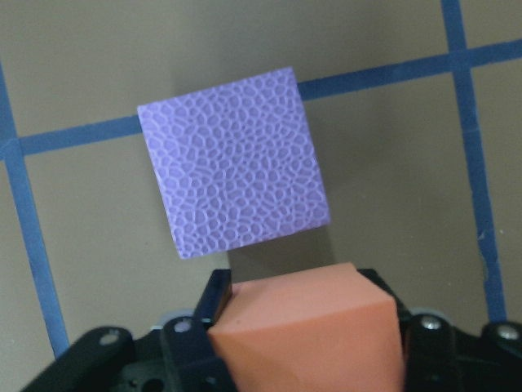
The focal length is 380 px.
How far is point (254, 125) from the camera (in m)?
0.137
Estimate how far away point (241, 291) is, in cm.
13.5
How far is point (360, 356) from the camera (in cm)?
10.4
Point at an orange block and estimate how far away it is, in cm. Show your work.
Position in the image: (316, 330)
Edge pixels: (211, 327), (398, 327)
Size in the image = 398 − 211 = 187 px
Real size ≈ 5.2 cm
Distance from the camera = focal length × real size / size in the image = 380 × 5.2 / 187 = 10.6 cm
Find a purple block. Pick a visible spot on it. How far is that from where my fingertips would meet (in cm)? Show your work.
Where the fingertips would meet: pixel (295, 287), depth ≈ 15.9 cm
Purple block: pixel (231, 147), depth ≈ 13.7 cm
Ahead = object depth − fingertip depth = 13.7 − 15.9 = -2.2 cm
Right of the fingertips ≈ -2.5 cm
Down from the fingertips ≈ -5.6 cm
Distance = √(ahead² + right² + down²) = √((-2.2)² + (-2.5)² + (-5.6)²) = 6.5 cm
